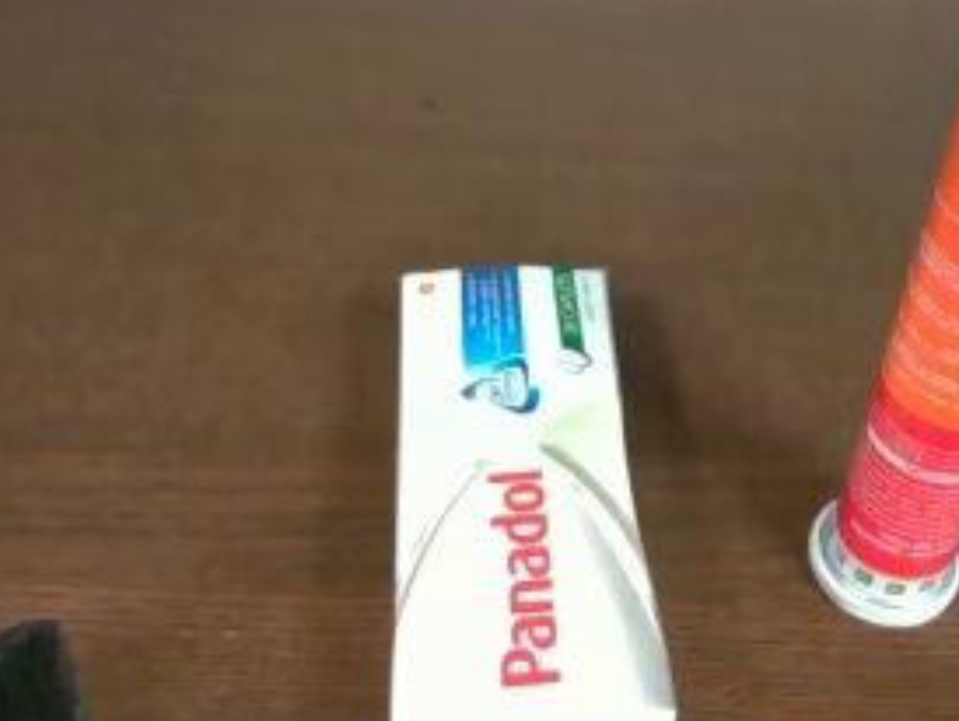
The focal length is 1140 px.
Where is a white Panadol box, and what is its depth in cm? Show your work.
Pixel: (526, 638)
Endpoints: (396, 531), (633, 519)
Span in pixels = √((633 - 396)² + (531 - 519)²) = 237 px
Real span ≈ 4.7 cm
Depth = focal length · real span / span in pixels = 1140 · 4.7 / 237 = 22.6 cm
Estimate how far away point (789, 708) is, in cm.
23.5
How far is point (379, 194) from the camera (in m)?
0.35
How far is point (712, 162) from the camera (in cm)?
37.4
